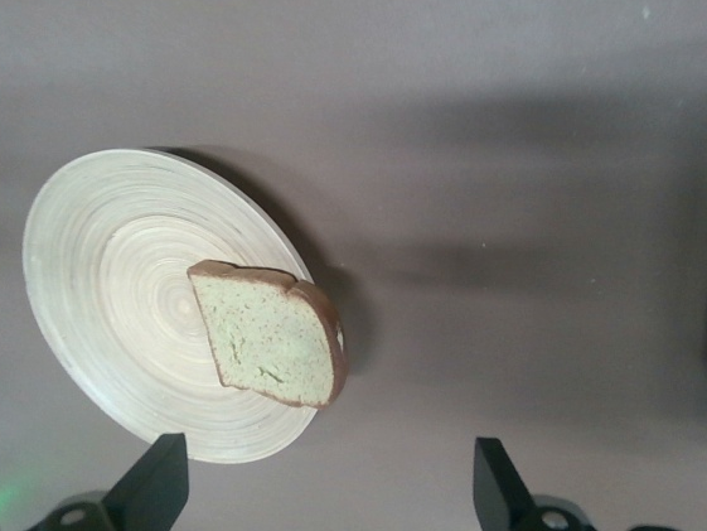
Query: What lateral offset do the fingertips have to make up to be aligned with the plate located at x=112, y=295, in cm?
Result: Left: 23.2 cm.
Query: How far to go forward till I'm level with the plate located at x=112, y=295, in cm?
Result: 30.8 cm.
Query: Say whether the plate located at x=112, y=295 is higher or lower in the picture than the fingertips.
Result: Higher.
